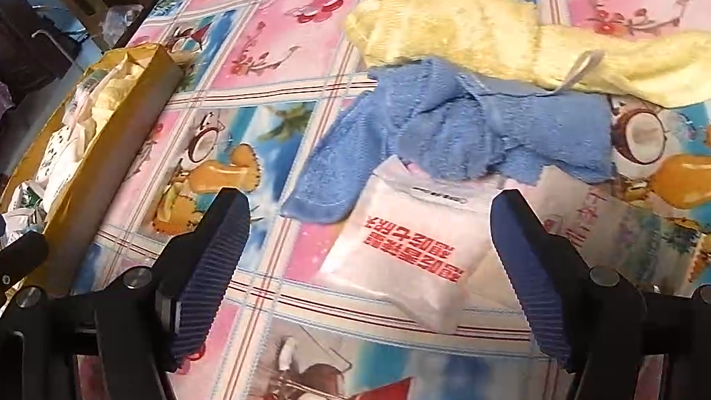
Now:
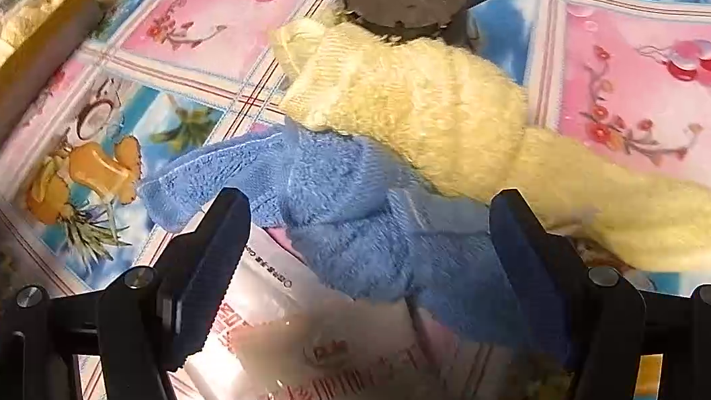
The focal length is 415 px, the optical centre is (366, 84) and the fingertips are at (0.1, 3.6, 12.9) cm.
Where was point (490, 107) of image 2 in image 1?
[509, 15]
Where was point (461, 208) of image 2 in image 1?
[513, 84]
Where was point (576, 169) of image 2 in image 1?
[590, 44]
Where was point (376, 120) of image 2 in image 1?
[434, 44]
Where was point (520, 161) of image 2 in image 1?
[544, 46]
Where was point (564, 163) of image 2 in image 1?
[579, 42]
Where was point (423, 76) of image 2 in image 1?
[457, 7]
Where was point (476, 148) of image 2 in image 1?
[508, 43]
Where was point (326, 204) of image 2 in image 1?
[418, 98]
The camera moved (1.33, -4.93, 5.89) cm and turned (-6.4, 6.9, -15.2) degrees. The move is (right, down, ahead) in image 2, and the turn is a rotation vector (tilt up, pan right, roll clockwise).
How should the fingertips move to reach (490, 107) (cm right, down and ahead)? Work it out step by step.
In image 1: (509, 15)
Lens distortion: small
Without the rotation = (509, 15) rotated by (6.4, -6.9, 15.2) degrees = (477, 3)
Shift in y = 3 − 107 = -104 px
Pixels from centre = 3 − 84 = -81 px
Depth = (focal length × move down − pixels from centre × move ahead) ÷ shift = (415 × (-4.93) − (-81) × 5.89) ÷ (-104) = (-2045.95 − (-477.09)) ÷ (-104) = -1568.86 ÷ (-104) = 15.1 cm
Right of the camera = (x − centre x) × depth ÷ focal length = (490 − 366) × 15.1 ÷ 415 = 4.5 cm
Down from the camera = (y − centre y) × depth ÷ focal length = (107 − 84) × 15.1 ÷ 415 = 0.8 cm
Offset = (right, down, depth) − fingertips = (4.5, 0.8, 15.1) − (0.1, 3.6, 12.9) = (4.4, -2.8, 2.2) cm
Between the fingers? no
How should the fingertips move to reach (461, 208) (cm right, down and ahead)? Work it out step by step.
In image 1: (513, 84)
Lens distortion: small
Without the rotation = (513, 84) rotated by (6.4, -6.9, 15.2) degrees = (461, 70)
Shift in y = 70 − 208 = -138 px
Pixels from centre = 70 − 84 = -14 px
Depth = (focal length × move down − pixels from centre × move ahead) ÷ shift = (415 × (-4.93) − (-14) × 5.89) ÷ (-138) = (-2045.95 − (-82.46)) ÷ (-138) = -1963.49 ÷ (-138) = 14.2 cm
Right of the camera ≈ 3.4 cm
Down from the camera ≈ 4.5 cm
Offset = (right, down, depth) − fingertips = (3.4, 4.5, 14.2) − (0.1, 3.6, 12.9) = (3.3, 0.9, 1.3) cm
Between the fingers? maybe
